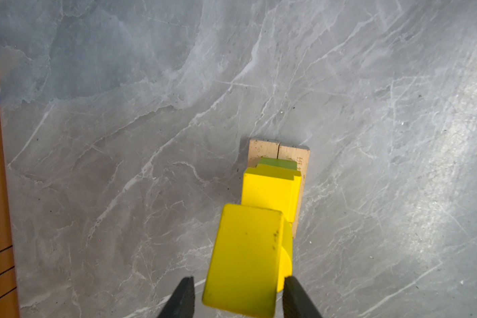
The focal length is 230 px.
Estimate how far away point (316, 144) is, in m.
0.193
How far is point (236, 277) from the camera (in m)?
0.088
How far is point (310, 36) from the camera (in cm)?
17.8
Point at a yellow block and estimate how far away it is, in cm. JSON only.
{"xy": [241, 283], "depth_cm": 8.7}
